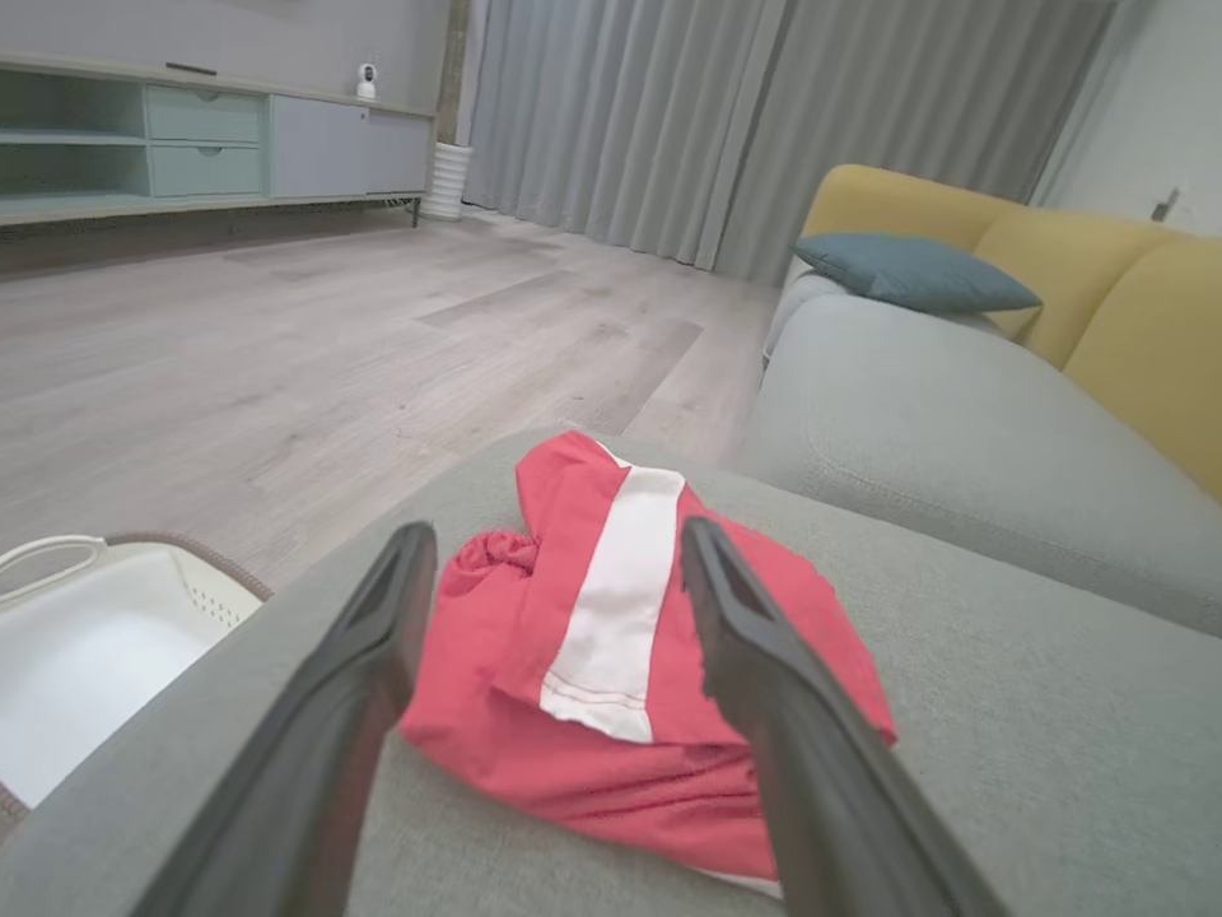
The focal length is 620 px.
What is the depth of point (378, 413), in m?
1.26
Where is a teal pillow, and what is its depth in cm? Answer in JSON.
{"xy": [913, 271], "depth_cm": 152.8}
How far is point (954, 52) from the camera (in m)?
2.87
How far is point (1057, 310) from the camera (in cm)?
148.4
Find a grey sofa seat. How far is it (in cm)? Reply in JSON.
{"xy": [1133, 759], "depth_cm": 27.6}
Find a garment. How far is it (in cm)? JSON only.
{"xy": [561, 715], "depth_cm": 22.4}
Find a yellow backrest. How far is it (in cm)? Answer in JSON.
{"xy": [1218, 358], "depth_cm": 90.5}
